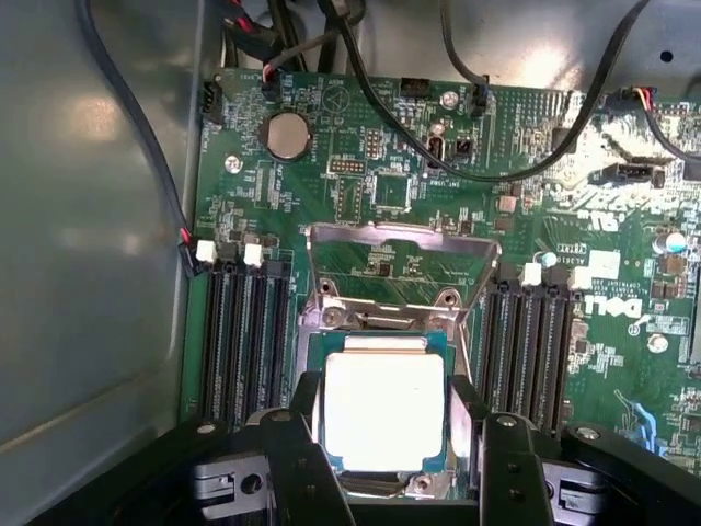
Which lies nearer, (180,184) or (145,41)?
(145,41)

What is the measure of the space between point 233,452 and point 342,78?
0.533 ft

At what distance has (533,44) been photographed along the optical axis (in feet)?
0.67

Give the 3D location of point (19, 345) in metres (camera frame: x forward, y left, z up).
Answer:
(0.107, 0.083, -0.020)

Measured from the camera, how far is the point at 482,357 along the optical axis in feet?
0.63

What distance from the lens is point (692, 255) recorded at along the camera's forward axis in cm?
18.9

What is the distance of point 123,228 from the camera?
14.9 centimetres

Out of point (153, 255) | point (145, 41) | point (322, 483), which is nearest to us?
point (322, 483)

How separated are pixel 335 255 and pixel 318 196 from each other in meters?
0.03

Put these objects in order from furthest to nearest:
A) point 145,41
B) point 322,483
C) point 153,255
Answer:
point 153,255 > point 145,41 > point 322,483

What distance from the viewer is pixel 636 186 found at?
18.9 centimetres

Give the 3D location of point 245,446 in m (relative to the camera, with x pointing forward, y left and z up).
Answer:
(0.101, 0.024, -0.042)

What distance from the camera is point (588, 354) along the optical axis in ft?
0.63

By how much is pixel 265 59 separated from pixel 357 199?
6.9 cm

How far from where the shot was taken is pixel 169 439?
96 mm

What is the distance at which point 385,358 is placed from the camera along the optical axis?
0.14 m

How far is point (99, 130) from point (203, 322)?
0.316ft

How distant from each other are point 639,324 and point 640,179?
0.06 meters

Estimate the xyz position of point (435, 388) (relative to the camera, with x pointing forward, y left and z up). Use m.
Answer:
(0.141, -0.028, -0.040)

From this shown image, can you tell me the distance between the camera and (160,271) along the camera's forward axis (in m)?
0.18

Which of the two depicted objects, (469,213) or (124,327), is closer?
(124,327)

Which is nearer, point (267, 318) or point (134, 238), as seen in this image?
point (134, 238)

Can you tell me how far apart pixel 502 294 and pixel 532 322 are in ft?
0.07
